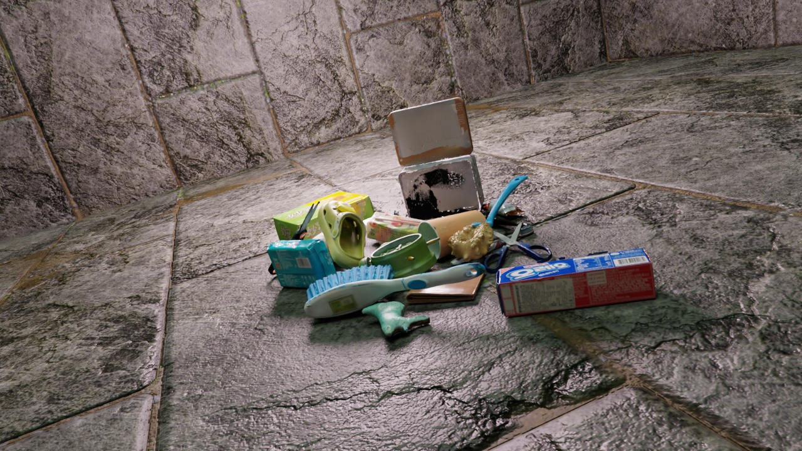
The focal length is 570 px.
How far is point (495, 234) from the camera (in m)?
1.062
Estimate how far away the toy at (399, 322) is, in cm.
86.9
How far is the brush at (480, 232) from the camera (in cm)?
107.8
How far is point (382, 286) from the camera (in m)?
0.899
